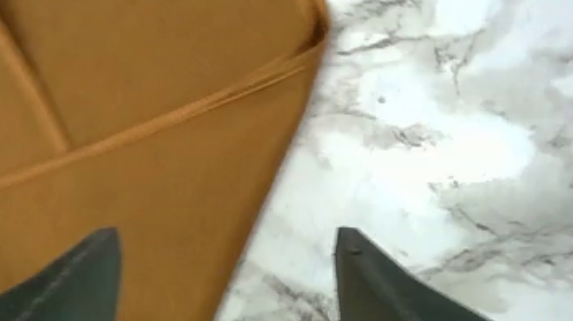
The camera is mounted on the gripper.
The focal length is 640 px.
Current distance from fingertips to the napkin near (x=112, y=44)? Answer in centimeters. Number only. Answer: 23.6
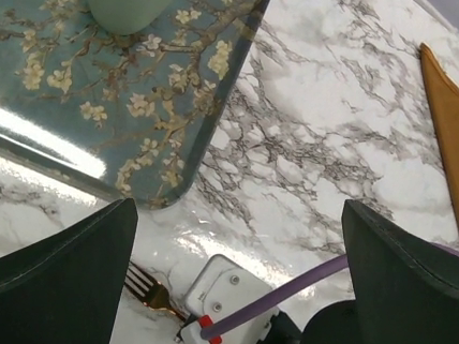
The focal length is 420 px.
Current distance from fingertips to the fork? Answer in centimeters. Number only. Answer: 27.5
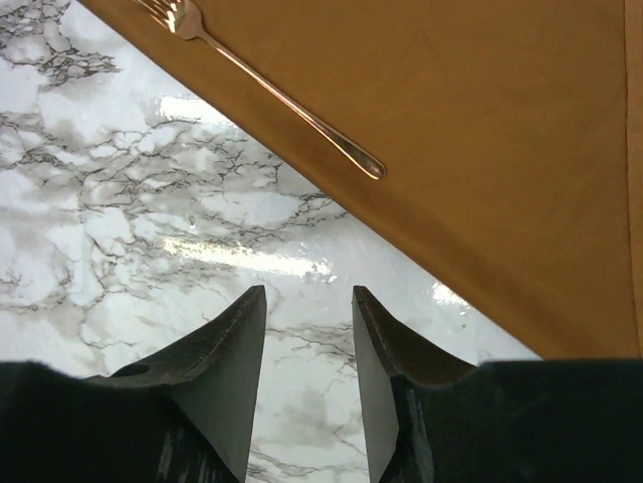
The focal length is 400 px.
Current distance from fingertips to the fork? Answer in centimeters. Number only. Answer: 22.3
